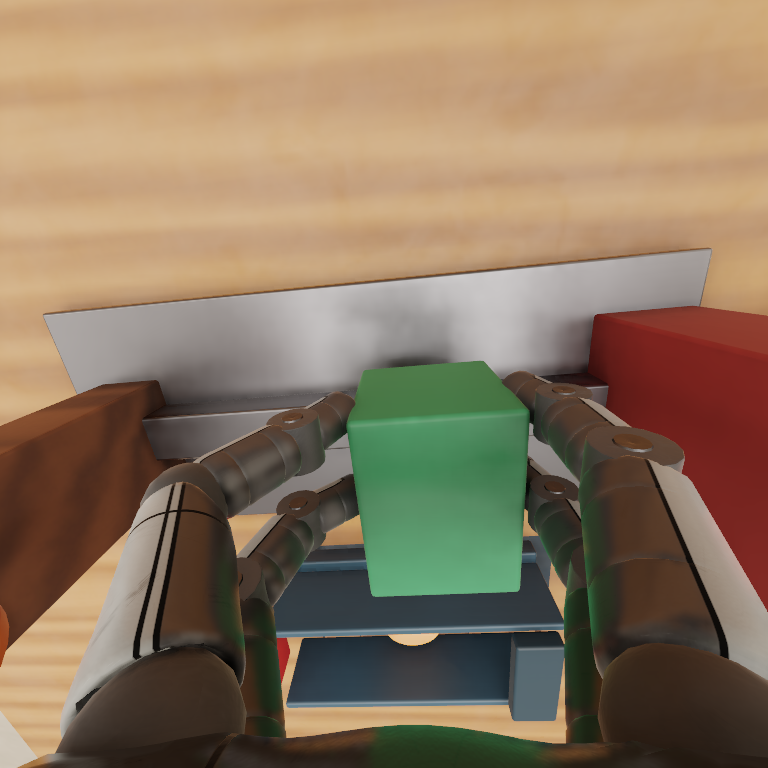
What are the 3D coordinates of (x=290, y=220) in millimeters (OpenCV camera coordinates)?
(-55, -96, 193)

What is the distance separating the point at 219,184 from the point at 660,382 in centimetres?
24.6

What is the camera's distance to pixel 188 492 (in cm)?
6.9

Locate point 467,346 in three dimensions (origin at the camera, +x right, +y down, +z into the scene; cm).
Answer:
(5.0, -2.3, 19.9)

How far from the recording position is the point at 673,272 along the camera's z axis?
181mm

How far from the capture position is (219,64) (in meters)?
0.17

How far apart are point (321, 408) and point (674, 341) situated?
5.66 inches

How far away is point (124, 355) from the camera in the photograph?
20.9 centimetres

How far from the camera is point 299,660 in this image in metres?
0.28

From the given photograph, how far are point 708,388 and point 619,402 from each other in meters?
0.05

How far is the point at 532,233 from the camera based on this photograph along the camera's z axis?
19.0 cm

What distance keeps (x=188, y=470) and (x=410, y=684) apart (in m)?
0.28

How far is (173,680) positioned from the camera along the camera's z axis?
3.7 centimetres

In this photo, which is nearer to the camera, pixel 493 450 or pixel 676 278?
pixel 493 450

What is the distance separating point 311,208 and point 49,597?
224mm

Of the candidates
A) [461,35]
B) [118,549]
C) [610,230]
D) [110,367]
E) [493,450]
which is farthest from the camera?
[118,549]

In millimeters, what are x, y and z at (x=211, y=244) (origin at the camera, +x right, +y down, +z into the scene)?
(-104, -84, 199)

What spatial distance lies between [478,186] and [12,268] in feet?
0.95

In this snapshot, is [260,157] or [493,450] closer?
[493,450]

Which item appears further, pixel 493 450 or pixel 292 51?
pixel 292 51

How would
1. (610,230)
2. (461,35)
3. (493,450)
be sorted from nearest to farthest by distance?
(493,450)
(461,35)
(610,230)

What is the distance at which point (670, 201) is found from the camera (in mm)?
183

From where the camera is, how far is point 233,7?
0.16m
